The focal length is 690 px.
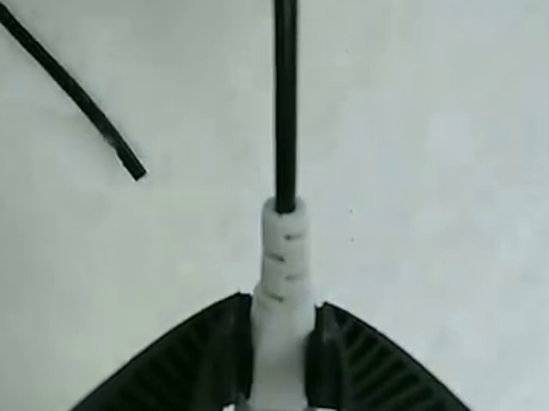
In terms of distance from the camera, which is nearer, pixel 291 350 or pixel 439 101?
pixel 291 350

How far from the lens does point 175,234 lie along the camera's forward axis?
0.739ft

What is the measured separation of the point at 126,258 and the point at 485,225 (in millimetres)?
119

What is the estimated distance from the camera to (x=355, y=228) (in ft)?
0.748

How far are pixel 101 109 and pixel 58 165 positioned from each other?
2.2 cm

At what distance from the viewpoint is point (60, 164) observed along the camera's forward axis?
0.716 ft

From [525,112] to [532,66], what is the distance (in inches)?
0.57

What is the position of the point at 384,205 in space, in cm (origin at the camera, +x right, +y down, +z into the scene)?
(3.6, 0.0, 22.7)

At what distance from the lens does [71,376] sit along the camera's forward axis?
0.234 meters

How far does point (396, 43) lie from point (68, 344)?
0.474 ft

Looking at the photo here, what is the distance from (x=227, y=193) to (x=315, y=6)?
2.51 inches

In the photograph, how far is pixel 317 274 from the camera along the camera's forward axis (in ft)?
0.758

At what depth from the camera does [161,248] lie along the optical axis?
226 mm

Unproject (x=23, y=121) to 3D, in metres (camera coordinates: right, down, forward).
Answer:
(-0.076, -0.025, 0.215)

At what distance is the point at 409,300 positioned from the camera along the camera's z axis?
234 mm

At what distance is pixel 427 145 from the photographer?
0.731 feet

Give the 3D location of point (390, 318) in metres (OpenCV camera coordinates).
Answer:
(0.040, 0.039, 0.236)

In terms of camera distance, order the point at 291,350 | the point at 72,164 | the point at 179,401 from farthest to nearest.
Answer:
the point at 72,164, the point at 291,350, the point at 179,401

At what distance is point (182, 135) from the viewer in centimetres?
21.8

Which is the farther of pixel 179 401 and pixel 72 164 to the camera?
pixel 72 164

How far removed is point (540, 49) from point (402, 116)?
0.048 metres

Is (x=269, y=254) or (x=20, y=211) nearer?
(x=269, y=254)

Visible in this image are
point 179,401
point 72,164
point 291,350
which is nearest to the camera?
point 179,401
